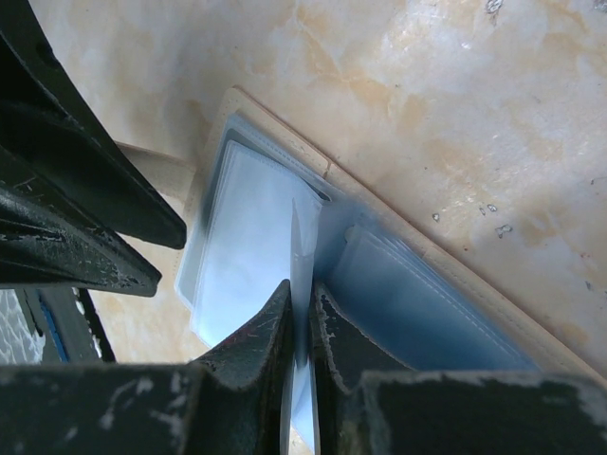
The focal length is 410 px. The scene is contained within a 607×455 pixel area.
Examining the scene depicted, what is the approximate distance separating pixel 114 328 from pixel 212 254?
0.14 metres

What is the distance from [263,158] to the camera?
15.5cm

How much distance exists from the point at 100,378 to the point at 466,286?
0.10 m

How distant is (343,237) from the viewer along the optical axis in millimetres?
135

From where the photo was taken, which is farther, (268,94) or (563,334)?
(268,94)

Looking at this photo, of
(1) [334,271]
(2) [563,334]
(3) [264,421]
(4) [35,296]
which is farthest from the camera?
(4) [35,296]

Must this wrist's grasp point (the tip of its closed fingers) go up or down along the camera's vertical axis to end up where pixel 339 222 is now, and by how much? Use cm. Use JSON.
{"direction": "up", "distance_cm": 2.3}

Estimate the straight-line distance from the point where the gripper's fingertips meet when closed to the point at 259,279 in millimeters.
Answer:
24

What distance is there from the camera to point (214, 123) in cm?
17.4

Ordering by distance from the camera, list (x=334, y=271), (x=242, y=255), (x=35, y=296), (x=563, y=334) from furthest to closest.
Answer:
(x=35, y=296), (x=242, y=255), (x=334, y=271), (x=563, y=334)

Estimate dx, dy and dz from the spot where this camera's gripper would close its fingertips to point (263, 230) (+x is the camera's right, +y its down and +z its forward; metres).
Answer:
(-0.015, -0.020, 0.010)

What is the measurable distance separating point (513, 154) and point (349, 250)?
56 mm

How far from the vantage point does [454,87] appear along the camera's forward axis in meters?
0.11

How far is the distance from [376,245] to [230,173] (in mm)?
71

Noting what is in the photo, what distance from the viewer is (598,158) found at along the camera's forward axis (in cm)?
9.2

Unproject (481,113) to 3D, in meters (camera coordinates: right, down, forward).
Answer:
(0.047, -0.030, 0.107)

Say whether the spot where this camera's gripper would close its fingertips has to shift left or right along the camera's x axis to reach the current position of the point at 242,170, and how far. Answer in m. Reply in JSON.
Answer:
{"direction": "left", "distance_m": 0.024}

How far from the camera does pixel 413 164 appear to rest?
12.1 centimetres

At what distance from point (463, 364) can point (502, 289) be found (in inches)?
0.95

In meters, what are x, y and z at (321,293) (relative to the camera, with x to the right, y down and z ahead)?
(0.005, 0.020, 0.124)

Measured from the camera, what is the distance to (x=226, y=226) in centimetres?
17.3

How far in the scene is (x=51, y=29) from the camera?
0.26 meters

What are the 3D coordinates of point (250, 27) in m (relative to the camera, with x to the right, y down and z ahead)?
(-0.020, -0.075, 0.153)

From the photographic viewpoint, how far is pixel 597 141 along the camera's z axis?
92 mm

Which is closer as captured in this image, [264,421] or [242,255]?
[264,421]

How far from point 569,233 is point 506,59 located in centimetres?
4.6
